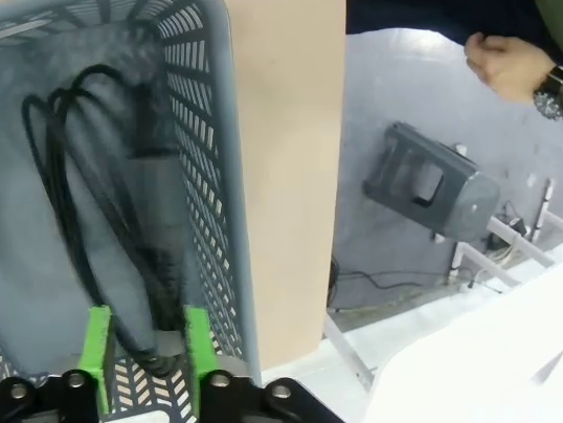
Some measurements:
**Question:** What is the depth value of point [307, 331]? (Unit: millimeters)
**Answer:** About 408 mm.

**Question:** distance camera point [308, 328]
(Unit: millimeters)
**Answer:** About 407 mm.

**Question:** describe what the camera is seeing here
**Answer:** A gripper with green fingers reaches into a grey plastic basket holding a black cable, with a light tabletop edge, a grey floor and a person's hand off to the right.

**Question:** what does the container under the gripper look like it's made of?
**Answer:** It looks like grey molded plastic.

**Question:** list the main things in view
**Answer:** Green gripper fingers, a slotted container, a black cable, a tan surface, a dark grey object on the floor, loose wires, white frame bars and a person's hand with a watch.

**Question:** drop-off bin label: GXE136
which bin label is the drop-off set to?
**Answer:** GXE136

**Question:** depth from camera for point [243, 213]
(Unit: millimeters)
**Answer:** About 189 mm.

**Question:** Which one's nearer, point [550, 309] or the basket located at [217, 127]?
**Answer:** The basket located at [217, 127].

